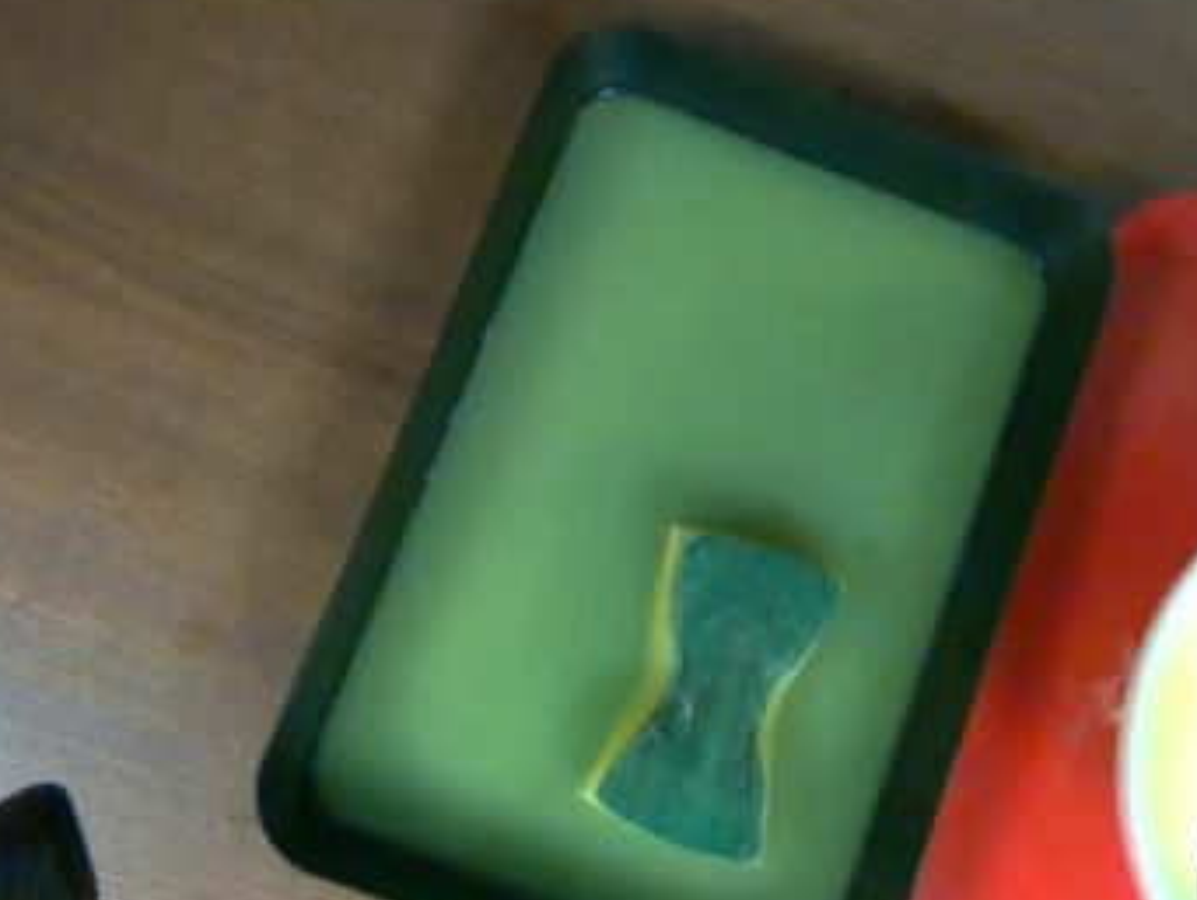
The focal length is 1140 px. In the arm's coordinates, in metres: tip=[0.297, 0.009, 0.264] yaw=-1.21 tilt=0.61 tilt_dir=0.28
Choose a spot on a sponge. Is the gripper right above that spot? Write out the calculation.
Sponge: at (743, 597)
Where the gripper would land: (599, 676)
Gap right in the picture ≈ 0.045 m
Gap up in the picture ≈ 0.026 m
Picture right, in the arm's axes = (cos(yaw), sin(yaw)) = (cos(-1.21), sin(-1.21)) = (0.353, -0.936)
Picture up, in the arm's axes = (-sin(yaw), cos(yaw)) = (0.936, 0.353)
Move = gap right * picture right + gap up * picture up = 0.045 * (0.353, -0.936) + 0.026 * (0.936, 0.353) = (0.040, -0.033) m
New position = tip + move = (0.297, 0.009) + (0.040, -0.033) = (0.337, -0.024) m
Length of the move = sqrt(0.040^2 + (-0.033)^2) = 0.052 m
Lined up (within 0.02 m)? 0.052 >= 0.02, so no
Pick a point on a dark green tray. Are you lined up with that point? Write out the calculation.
Dark green tray: at (813, 124)
Where the gripper would land: (599, 676)
Gap right in the picture ≈ 0.066 m
Gap up in the picture ≈ 0.179 m
Picture right, in the arm's axes = (cos(yaw), sin(yaw)) = (cos(-1.21), sin(-1.21)) = (0.353, -0.936)
Picture up, in the arm's axes = (-sin(yaw), cos(yaw)) = (0.936, 0.353)
Move = gap right * picture right + gap up * picture up = 0.066 * (0.353, -0.936) + 0.179 * (0.936, 0.353) = (0.191, 0.001) m
New position = tip + move = (0.297, 0.009) + (0.191, 0.001) = (0.488, 0.010) m
Length of the move = sqrt(0.191^2 + 0.001^2) = 0.191 m
Lined up (within 0.02 m)? 0.191 >= 0.02, so no
